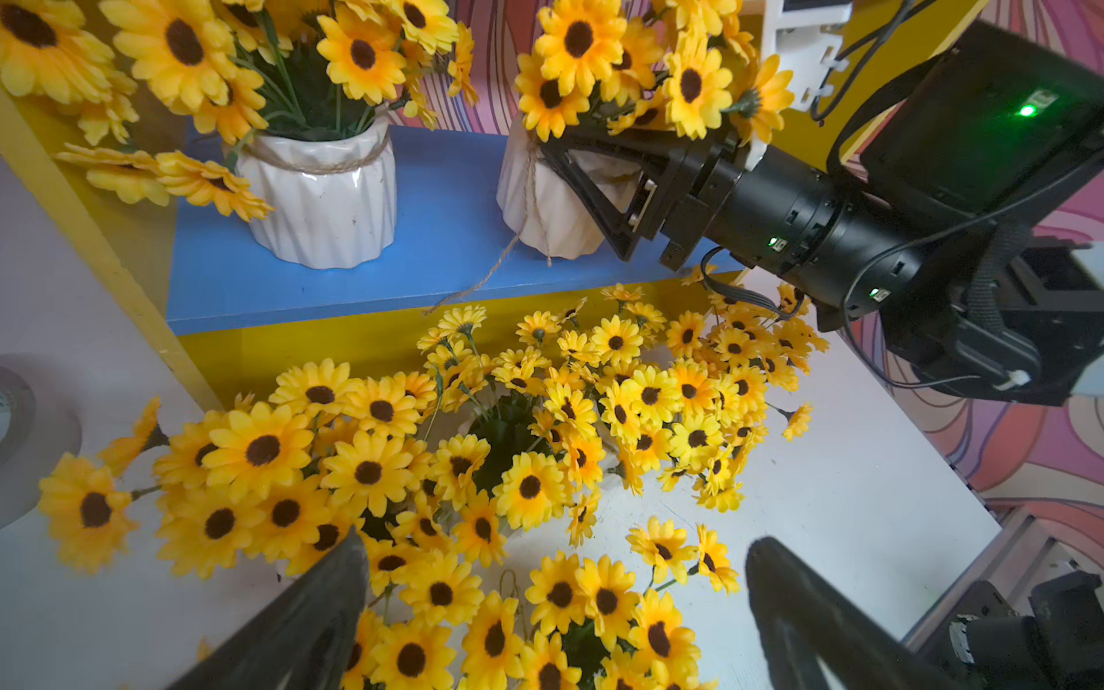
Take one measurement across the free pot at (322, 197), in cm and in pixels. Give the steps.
Actual size ≈ 7.5 cm
Edges: (312, 142), (332, 268)
Size in the image = √((332 − 312)² + (268 − 142)²) = 128 px
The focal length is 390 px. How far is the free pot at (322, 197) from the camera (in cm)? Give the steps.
Depth = focal length × actual size ÷ size in the image = 390 × 7.5 ÷ 128 = 22.9 cm
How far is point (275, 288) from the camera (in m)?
0.23
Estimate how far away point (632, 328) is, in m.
0.29
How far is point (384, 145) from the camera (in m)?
0.23
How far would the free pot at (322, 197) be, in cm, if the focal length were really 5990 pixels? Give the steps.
Depth = focal length × actual size ÷ size in the image = 5990 × 7.5 ÷ 128 = 351.0 cm
